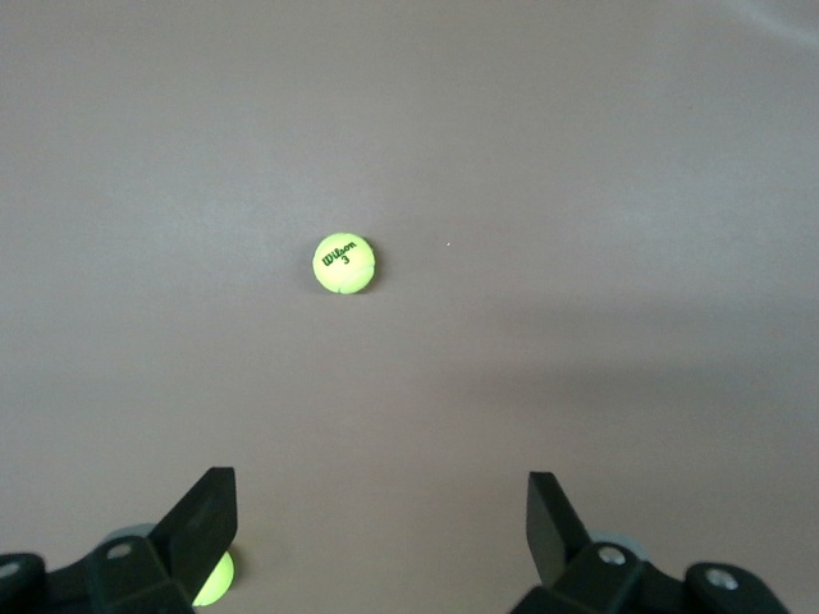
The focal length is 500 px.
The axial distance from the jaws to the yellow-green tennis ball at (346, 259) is 38 cm.
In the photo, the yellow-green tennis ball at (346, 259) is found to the left of the gripper.
